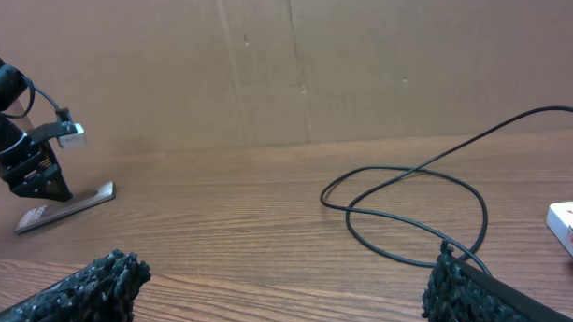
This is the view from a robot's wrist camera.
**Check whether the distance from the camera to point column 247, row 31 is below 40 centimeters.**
No

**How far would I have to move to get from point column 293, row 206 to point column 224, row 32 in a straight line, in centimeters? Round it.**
About 38 centimeters, straight-line.

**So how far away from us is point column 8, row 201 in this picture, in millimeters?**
Roughly 675 millimeters from the viewpoint.

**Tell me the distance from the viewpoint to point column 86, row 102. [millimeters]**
Approximately 780 millimeters.

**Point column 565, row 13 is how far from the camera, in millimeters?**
Close to 447 millimeters.

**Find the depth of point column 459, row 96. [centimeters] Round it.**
54 centimeters or so.

